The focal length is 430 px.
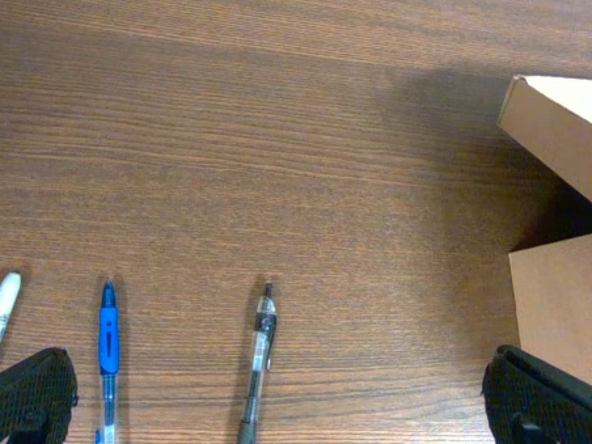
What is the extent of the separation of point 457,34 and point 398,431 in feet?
1.08

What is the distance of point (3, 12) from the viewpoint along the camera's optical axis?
0.31 m

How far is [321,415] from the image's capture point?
28.2 cm

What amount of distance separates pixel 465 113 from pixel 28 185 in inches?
13.41

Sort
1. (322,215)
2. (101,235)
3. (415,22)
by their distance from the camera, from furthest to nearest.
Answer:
(415,22), (322,215), (101,235)

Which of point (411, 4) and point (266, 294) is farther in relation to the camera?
point (411, 4)

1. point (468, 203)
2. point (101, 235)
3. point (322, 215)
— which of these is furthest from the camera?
point (468, 203)

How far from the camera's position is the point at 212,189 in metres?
0.31

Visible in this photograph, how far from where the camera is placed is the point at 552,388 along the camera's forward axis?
74 mm

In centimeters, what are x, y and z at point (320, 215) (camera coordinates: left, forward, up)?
(-1.8, 31.5, 0.5)

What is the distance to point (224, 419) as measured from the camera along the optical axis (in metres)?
0.27

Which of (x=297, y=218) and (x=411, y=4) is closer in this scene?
(x=297, y=218)

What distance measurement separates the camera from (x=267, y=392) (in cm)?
28.0

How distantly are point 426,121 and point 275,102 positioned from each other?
0.12 meters

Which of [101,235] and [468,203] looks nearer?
[101,235]

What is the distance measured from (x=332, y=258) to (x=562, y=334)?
16.1cm

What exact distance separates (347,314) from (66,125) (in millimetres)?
242

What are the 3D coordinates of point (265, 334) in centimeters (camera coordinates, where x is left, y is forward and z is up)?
(2.1, 28.2, -7.5)

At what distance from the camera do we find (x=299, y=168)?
0.32 metres

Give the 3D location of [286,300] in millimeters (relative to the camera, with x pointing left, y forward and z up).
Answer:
(7, 296, -55)

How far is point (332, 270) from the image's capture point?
0.31 meters

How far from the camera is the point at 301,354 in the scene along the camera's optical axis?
0.29m
